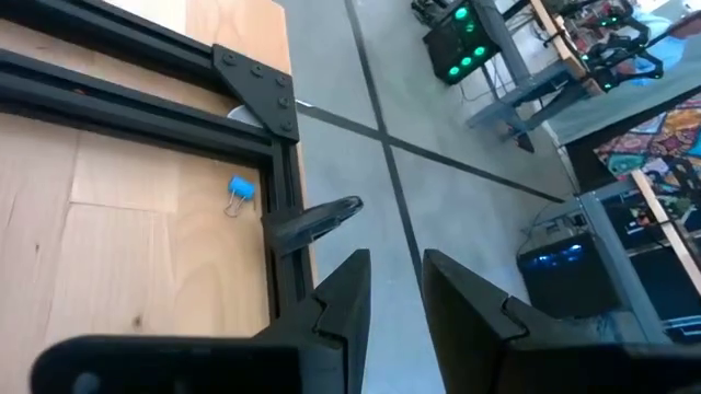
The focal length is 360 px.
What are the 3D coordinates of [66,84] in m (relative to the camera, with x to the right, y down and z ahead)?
(-0.140, -0.056, 0.170)

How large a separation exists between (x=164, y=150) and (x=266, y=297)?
104 mm

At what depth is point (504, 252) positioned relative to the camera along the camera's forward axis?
7.808 ft

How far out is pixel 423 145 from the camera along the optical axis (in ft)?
7.356

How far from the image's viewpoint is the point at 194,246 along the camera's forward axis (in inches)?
7.62

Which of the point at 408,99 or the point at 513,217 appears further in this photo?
the point at 513,217

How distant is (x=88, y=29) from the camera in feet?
0.631

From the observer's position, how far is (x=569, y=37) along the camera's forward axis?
2.432m

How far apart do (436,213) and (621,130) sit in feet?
12.227

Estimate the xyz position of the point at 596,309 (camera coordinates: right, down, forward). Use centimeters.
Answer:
(141.4, 63.3, 204.6)

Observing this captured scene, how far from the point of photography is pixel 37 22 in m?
0.185

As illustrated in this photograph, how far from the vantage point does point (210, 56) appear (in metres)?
0.238

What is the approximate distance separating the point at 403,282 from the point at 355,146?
698mm

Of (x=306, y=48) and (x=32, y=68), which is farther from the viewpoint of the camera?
(x=306, y=48)

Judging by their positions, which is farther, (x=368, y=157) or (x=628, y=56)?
(x=628, y=56)

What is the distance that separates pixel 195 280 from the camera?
186mm

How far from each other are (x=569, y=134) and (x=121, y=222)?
546.3 centimetres

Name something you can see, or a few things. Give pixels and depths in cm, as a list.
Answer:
- tiny blue clip [239, 190]: 22.4 cm
